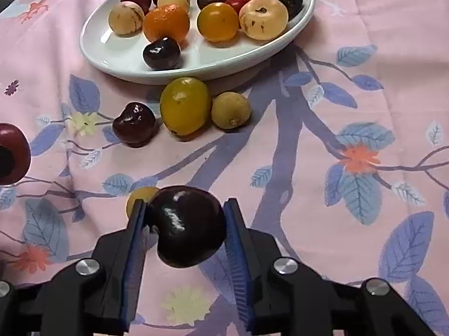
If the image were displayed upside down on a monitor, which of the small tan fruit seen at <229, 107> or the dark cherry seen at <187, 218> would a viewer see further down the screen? The small tan fruit
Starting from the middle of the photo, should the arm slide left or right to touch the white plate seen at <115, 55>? Left
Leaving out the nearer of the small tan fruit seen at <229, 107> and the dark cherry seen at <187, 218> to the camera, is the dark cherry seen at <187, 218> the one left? No
